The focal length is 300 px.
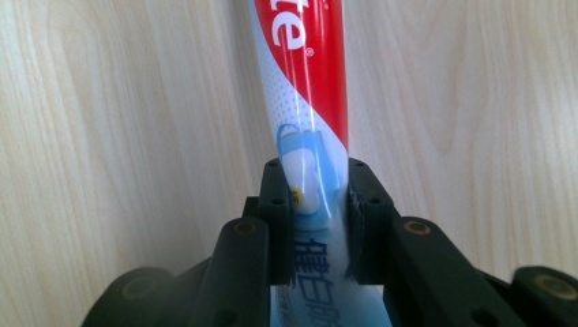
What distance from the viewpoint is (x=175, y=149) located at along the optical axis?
0.14m

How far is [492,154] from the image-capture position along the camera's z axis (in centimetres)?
15.6

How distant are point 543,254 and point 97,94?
9.75 inches

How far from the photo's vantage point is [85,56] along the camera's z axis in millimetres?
132

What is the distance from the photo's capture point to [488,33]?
0.15 m

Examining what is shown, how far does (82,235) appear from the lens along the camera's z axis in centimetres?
14.0

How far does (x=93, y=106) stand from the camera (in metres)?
0.14

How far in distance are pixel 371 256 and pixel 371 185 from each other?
0.02 m

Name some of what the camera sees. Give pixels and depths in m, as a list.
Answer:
- tube (307, 102): 0.082 m

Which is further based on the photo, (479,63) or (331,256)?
(479,63)

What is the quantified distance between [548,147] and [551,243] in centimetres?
5.4

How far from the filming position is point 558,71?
0.503 ft

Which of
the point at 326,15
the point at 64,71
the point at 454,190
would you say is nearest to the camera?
the point at 326,15

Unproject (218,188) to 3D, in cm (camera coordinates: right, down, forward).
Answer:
(-3.3, 1.2, 14.4)

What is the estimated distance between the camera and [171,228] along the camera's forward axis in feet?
0.47

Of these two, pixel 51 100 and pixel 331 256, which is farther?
pixel 51 100

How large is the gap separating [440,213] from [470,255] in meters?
0.03

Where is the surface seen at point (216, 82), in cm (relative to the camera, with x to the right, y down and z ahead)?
(-3.4, -3.8, 13.9)
